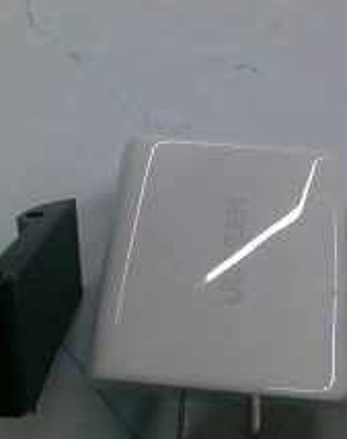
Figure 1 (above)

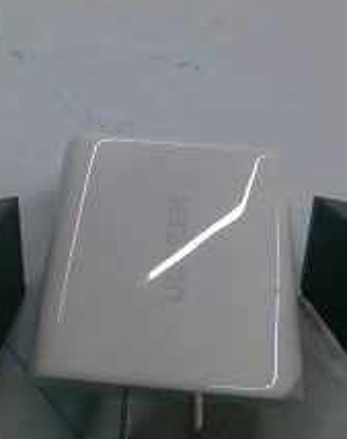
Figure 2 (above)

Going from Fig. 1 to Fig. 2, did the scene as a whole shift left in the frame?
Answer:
Yes
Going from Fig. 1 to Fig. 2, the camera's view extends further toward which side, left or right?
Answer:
Right
